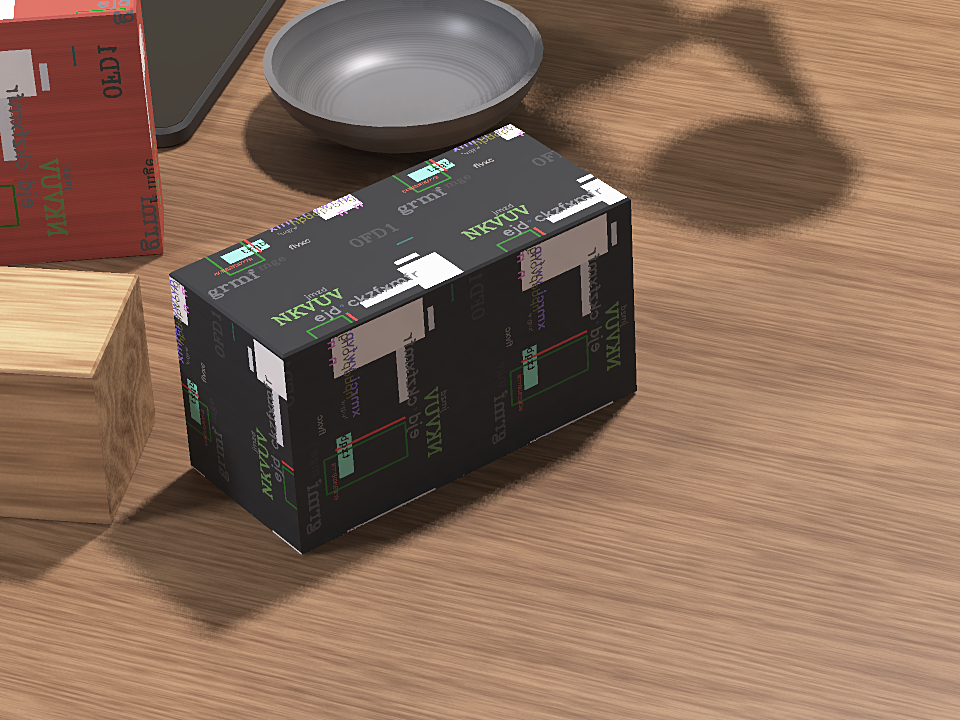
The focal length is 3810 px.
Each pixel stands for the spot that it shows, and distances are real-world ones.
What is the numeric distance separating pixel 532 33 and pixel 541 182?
0.597ft

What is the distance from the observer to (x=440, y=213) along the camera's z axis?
3.779 ft

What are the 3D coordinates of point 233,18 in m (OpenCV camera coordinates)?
(-0.090, -0.124, 1.389)

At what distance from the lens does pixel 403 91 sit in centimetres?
134.8

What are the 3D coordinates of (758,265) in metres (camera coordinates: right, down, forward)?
(0.091, -0.031, 1.252)

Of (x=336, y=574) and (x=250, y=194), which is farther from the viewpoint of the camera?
(x=250, y=194)

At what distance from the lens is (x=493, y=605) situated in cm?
111.0

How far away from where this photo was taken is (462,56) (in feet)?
4.46

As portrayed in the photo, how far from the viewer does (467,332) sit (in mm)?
1136

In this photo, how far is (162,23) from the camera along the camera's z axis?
1.39 metres

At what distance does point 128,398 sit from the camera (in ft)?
3.81

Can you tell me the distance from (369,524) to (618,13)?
0.32 meters

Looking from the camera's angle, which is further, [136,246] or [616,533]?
[136,246]

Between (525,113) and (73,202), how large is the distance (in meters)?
0.17

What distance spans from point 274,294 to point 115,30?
0.15 meters

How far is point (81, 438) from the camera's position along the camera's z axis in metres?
1.13

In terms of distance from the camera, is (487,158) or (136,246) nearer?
(487,158)

